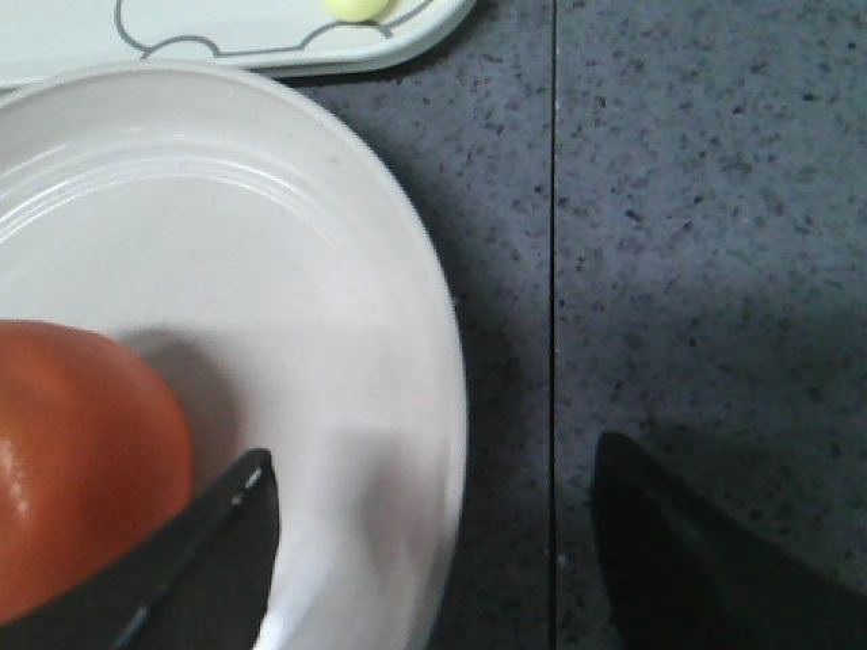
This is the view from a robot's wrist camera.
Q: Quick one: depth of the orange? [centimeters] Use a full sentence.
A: In camera coordinates, the orange has a depth of 12.2 cm.
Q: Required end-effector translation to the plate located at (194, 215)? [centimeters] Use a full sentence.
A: For the tool tip to get to the plate located at (194, 215), move it 6.8 cm to the left, 3.0 cm up and 8.2 cm forward.
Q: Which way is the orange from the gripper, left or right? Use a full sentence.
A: In this image, the orange sits on the gripper's left.
